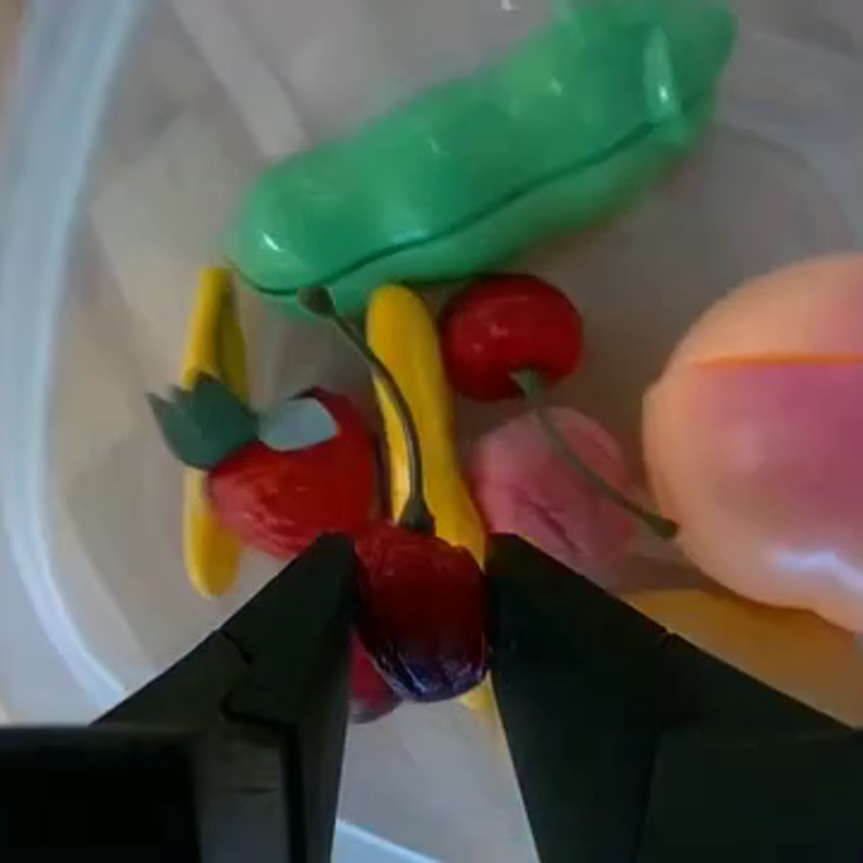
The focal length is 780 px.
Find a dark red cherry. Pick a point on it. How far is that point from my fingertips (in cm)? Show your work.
Where the fingertips would meet: pixel (432, 574), depth ≈ 11.0 cm
Dark red cherry: pixel (418, 607), depth ≈ 9.6 cm
Ahead = object depth - fingertip depth = 9.6 - 11.0 = -1.4 cm
Right of the fingertips ≈ -0.3 cm
Down from the fingertips ≈ 0.2 cm
Straight-line distance = sqrt(ahead^2 + right^2 + down^2) = sqrt((-1.4)^2 + (-0.3)^2 + 0.2^2) = 1.4 cm
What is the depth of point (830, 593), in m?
0.10
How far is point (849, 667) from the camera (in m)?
0.11
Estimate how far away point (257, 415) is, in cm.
13.1
